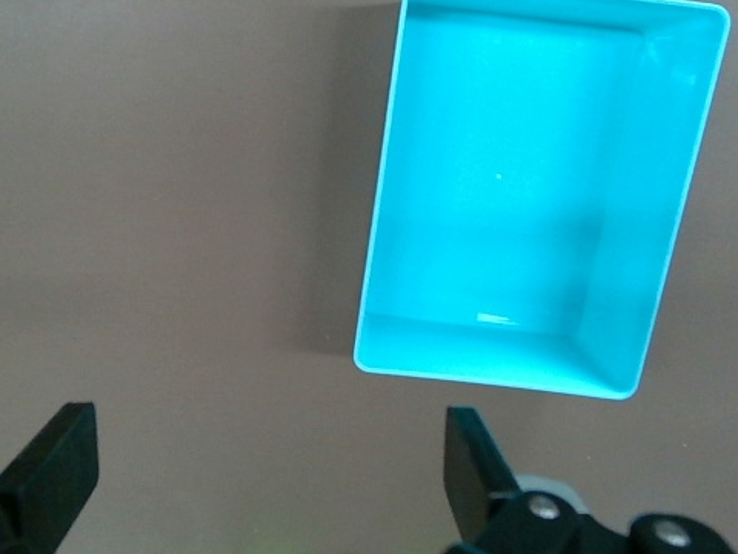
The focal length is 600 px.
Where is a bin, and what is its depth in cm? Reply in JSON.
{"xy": [538, 210], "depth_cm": 56.4}
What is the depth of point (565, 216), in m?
0.565
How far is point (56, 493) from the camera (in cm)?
12.6
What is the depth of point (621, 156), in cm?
54.0
